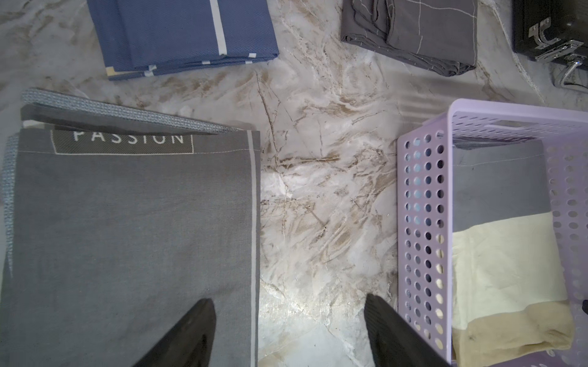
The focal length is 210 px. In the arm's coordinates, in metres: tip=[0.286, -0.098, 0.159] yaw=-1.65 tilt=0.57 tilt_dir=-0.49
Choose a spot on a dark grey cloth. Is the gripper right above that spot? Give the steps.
Dark grey cloth: at (423, 32)
Where the gripper would land: (260, 241)
Error right in the image ≈ 0.212 m
Error up in the image ≈ 0.251 m
Image right, in the arm's axes = (cos(yaw), sin(yaw)) = (cos(-1.65), sin(-1.65)) = (-0.079, -0.997)
Image up, in the arm's axes = (-sin(yaw), cos(yaw)) = (0.997, -0.079)
Move = error right × image right + error up × image up = 0.212 × (-0.079, -0.997) + 0.251 × (0.997, -0.079) = (0.233, -0.231) m
Target = tip + move = (0.286, -0.098) + (0.233, -0.231) = (0.519, -0.329) m
Length of the move = √(0.233² + (-0.231)²) = 0.328 m
Lined up (within 0.02 m)? 0.328 ≥ 0.02, so no
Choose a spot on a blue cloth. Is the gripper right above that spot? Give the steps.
Blue cloth: at (162, 33)
Where the gripper would land: (260, 241)
Error right in the image ≈ -0.101 m
Error up in the image ≈ 0.202 m
Image right, in the arm's axes = (cos(yaw), sin(yaw)) = (cos(-1.65), sin(-1.65)) = (-0.079, -0.997)
Image up, in the arm's axes = (-sin(yaw), cos(yaw)) = (0.997, -0.079)
Move = error right × image right + error up × image up = -0.101 × (-0.079, -0.997) + 0.202 × (0.997, -0.079) = (0.209, 0.085) m
Target = tip + move = (0.286, -0.098) + (0.209, 0.085) = (0.495, -0.013) m
Length of the move = √(0.209² + 0.085²) = 0.226 m
Lined up (within 0.02 m)? 0.226 ≥ 0.02, so no
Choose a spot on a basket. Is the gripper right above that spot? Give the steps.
Basket: at (472, 119)
Where the gripper would land: (260, 241)
Error right in the image ≈ 0.215 m
Error up in the image ≈ 0.123 m
Image right, in the arm's axes = (cos(yaw), sin(yaw)) = (cos(-1.65), sin(-1.65)) = (-0.079, -0.997)
Image up, in the arm's axes = (-sin(yaw), cos(yaw)) = (0.997, -0.079)
Move = error right × image right + error up × image up = 0.215 × (-0.079, -0.997) + 0.123 × (0.997, -0.079) = (0.106, -0.224) m
Target = tip + move = (0.286, -0.098) + (0.106, -0.224) = (0.392, -0.322) m
Length of the move = √(0.106² + (-0.224)²) = 0.248 m
Lined up (within 0.02 m)? 0.248 ≥ 0.02, so no
